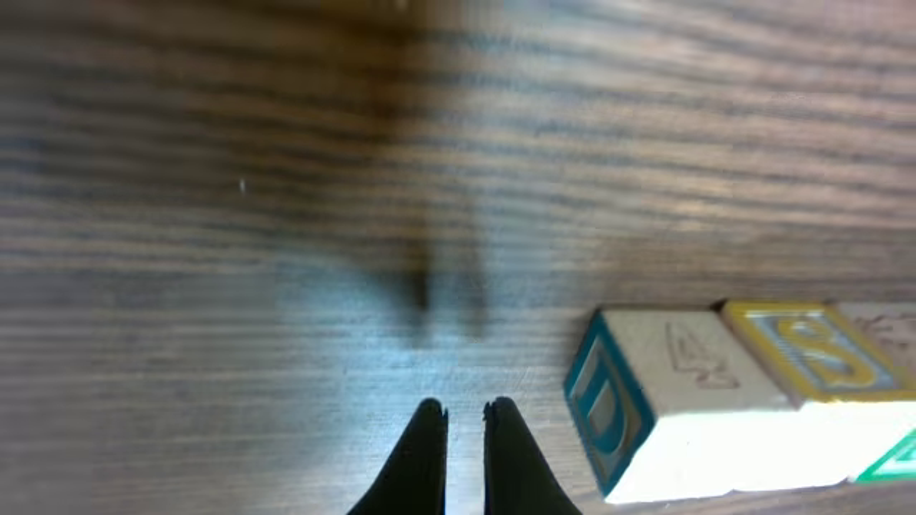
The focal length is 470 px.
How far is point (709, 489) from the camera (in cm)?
9.9
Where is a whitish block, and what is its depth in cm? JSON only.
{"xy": [679, 406], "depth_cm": 8.4}
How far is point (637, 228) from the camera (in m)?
0.092
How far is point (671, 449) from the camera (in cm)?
8.8
